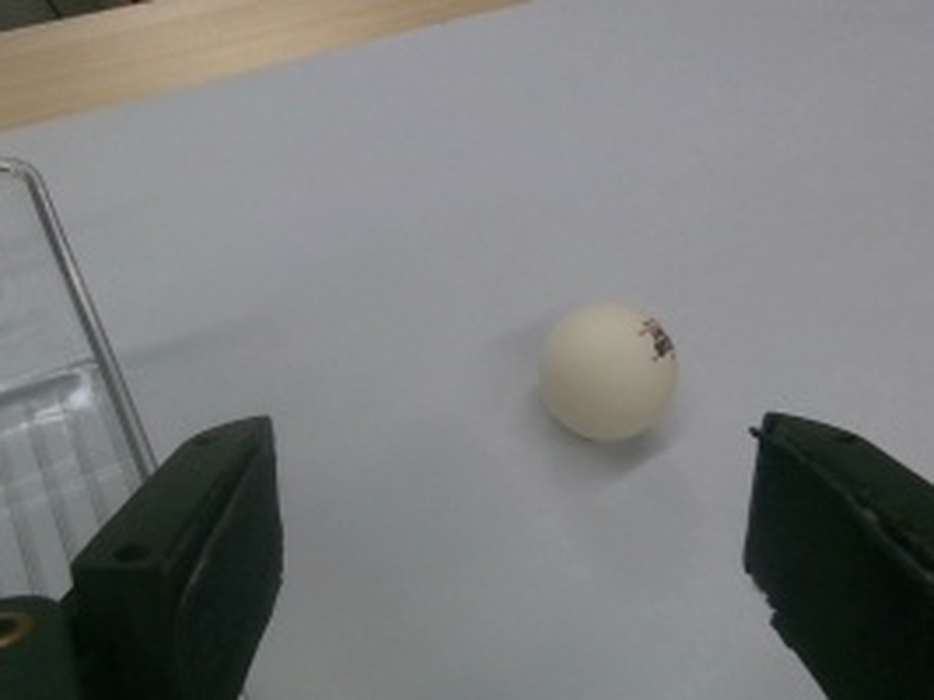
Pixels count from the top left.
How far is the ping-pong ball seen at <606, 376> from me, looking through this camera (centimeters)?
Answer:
20.5 cm.
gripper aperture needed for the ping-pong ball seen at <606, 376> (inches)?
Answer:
1.5 in.
